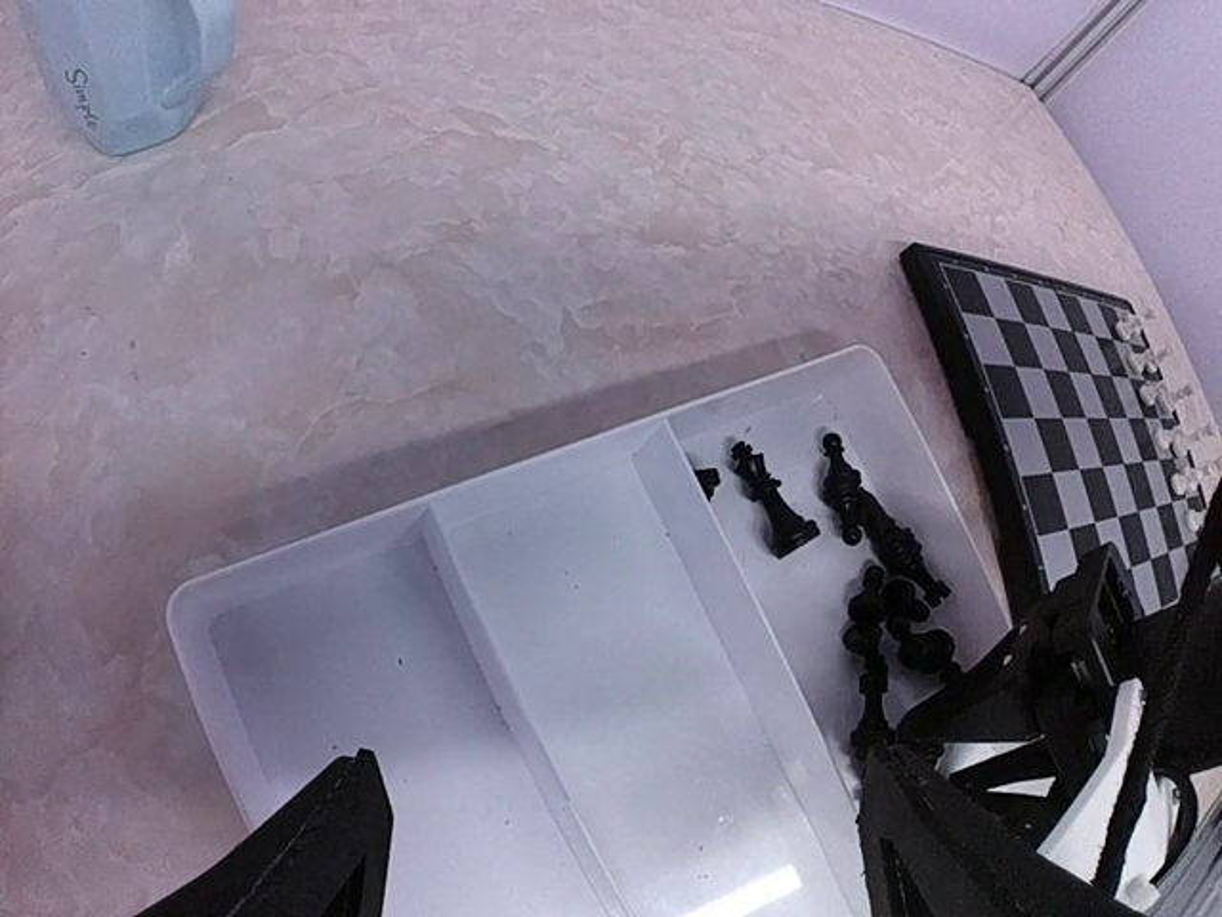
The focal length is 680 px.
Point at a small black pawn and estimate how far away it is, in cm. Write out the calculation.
Position in the image: (791, 530)
Edge pixels: (735, 446), (799, 546)
Apparent size = sqrt((799 - 735)^2 + (546 - 446)^2) = 119 px
Physical size ≈ 4.5 cm
Distance = focal length * physical size / apparent size = 680 * 4.5 / 119 = 25.7 cm
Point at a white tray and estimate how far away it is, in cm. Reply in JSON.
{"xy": [569, 650], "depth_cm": 21.4}
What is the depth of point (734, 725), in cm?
22.1
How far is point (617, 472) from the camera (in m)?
0.24
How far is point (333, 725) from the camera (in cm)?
18.1
